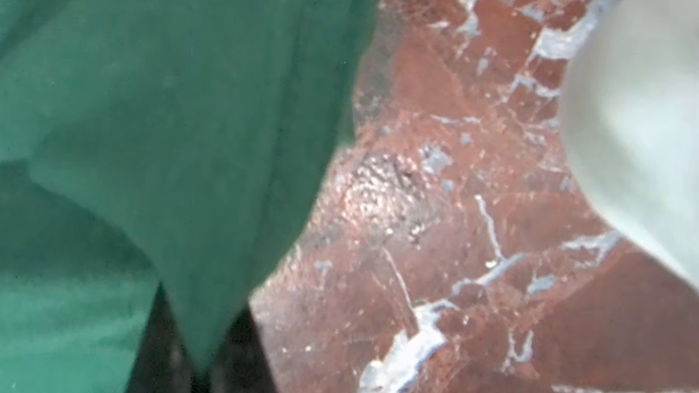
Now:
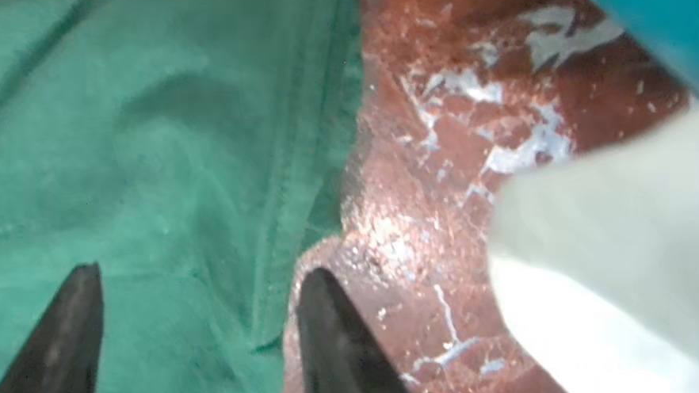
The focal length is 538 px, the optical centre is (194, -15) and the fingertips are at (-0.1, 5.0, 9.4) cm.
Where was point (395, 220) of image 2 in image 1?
[429, 122]
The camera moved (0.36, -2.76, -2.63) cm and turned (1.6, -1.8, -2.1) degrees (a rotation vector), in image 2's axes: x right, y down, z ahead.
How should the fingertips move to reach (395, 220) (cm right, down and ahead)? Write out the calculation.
Match in image 1: (429, 122)
Lens distortion: small, but non-square pixels can throw off triangulation
Depth by eye: about 16.5 cm
Right of the camera: about 6.2 cm
Down from the camera: about 6.8 cm
Offset = (right, down, depth) - fingertips = (6.2, 6.8, 16.5) - (-0.1, 5.0, 9.4) = (6.3, 1.8, 7.1) cm
Between the fingers? no
